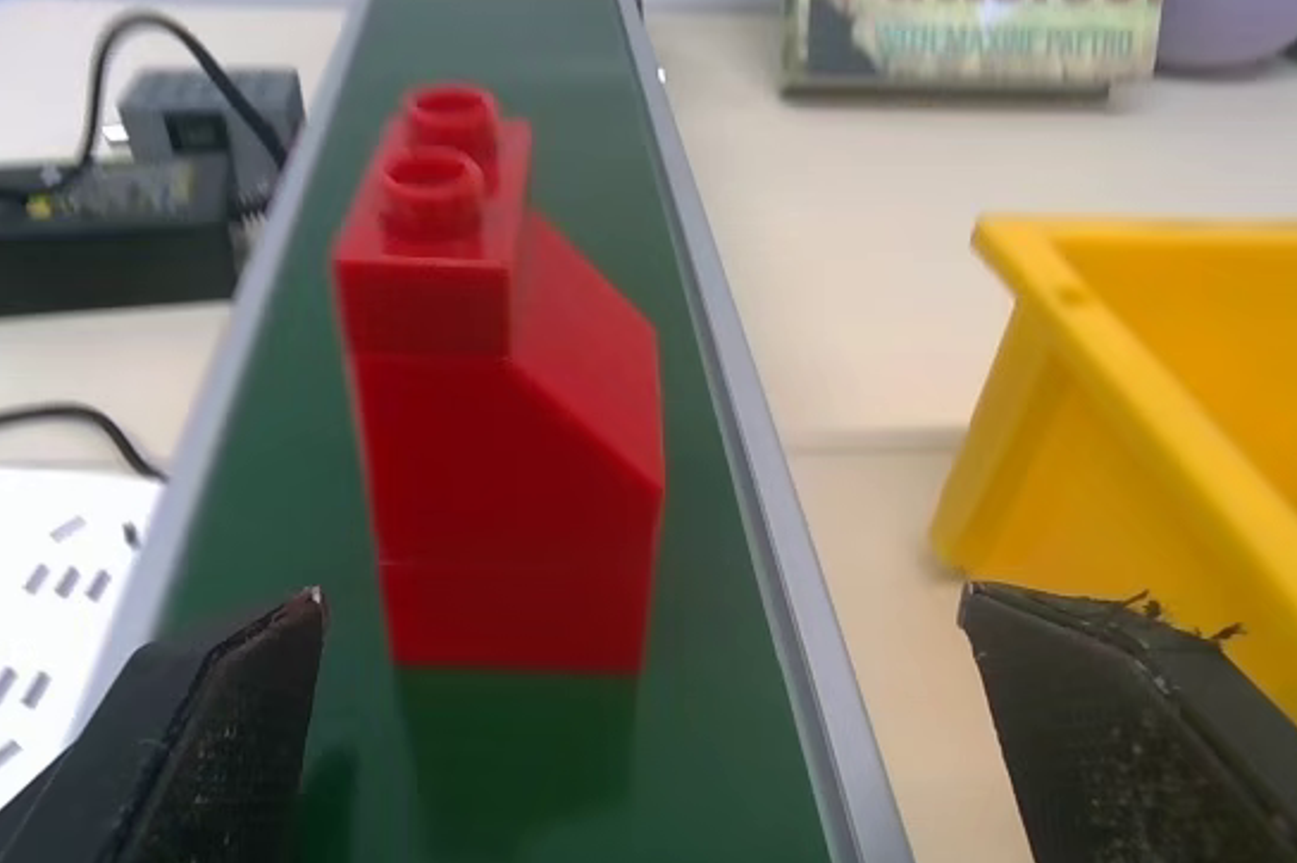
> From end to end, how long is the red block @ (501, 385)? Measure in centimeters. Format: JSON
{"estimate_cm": 6.7}
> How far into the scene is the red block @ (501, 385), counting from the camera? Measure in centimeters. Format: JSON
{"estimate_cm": 9.1}
